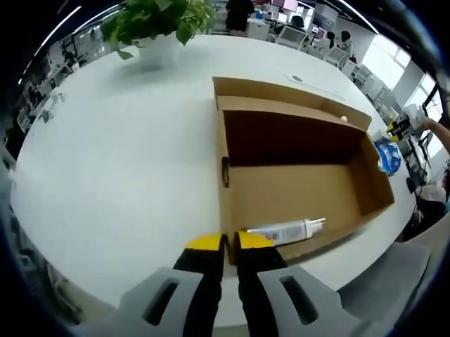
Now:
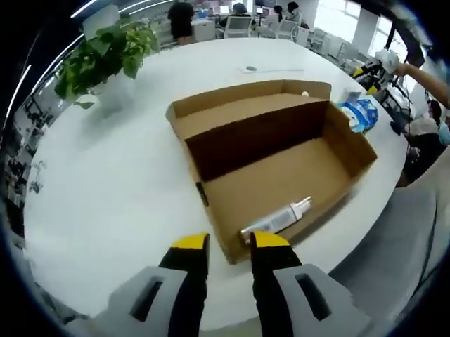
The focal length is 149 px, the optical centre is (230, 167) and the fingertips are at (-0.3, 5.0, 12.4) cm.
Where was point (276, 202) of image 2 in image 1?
[292, 213]
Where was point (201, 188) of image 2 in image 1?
[226, 166]
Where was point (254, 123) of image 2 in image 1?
[291, 124]
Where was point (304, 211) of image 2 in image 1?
[315, 231]
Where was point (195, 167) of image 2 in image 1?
[226, 141]
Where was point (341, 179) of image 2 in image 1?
[354, 213]
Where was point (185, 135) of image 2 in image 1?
[224, 107]
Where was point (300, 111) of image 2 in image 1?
[337, 132]
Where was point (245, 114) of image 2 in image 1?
[286, 111]
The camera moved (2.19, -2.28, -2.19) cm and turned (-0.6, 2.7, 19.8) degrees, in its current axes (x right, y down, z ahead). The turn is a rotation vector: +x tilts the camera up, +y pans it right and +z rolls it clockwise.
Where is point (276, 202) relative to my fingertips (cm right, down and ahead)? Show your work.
Match in image 1: (292, 213)
Lens distortion: too large to triangulate
Depth ≈ 22.6 cm
Right of the camera ≈ 7.3 cm
Down from the camera ≈ 5.7 cm
Offset = (right, down, depth) - fingertips = (7.3, 5.7, 22.6) - (-0.3, 5.0, 12.4) = (7.6, 0.7, 10.2) cm
Between the fingers? no
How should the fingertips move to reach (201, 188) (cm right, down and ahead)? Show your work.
Match in image 1: (226, 166)
Lens distortion: small
Corrected for the turn = (226, 166) rotated by (0.6, -2.7, -19.8) degrees = (219, 167)
Disparity in y = 167 - 188 = -21 px
Pixels from centre = 167 - 167 = 0 px
Depth = (focal length * move down - pixels from centre * move ahead) / disparity = (149 * (-2.28) - 0 * (-2.19)) / (-21) = (-339.72 - 0) / (-21) = -339.72 / (-21) = 16.2 cm
Right of the camera = (x - centre x) * depth / focal length = (201 - 230) * 16.2 / 149 = -3.2 cm
Down from the camera = (y - centre y) * depth / focal length = (188 - 167) * 16.2 / 149 = 2.3 cm
Offset = (right, down, depth) - fingertips = (-3.2, 2.3, 16.2) - (-0.3, 5.0, 12.4) = (-2.9, -2.7, 3.8) cm
Between the fingers? no
